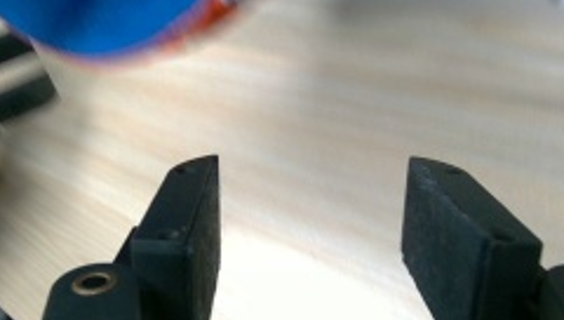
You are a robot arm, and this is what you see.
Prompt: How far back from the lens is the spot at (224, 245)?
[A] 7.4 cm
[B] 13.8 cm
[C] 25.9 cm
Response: [C] 25.9 cm

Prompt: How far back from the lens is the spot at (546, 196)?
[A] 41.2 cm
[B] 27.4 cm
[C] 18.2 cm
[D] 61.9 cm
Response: [C] 18.2 cm

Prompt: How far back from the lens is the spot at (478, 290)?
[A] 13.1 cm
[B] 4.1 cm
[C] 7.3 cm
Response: [C] 7.3 cm

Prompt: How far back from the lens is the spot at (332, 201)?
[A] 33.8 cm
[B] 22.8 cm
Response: [B] 22.8 cm

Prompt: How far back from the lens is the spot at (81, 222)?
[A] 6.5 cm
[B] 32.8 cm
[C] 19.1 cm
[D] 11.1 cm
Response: [B] 32.8 cm

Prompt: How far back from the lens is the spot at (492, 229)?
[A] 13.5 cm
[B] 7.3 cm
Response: [B] 7.3 cm

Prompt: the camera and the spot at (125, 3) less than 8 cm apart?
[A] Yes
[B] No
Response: [B] No

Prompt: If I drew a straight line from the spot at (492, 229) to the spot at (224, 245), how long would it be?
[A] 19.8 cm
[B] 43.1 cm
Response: [A] 19.8 cm

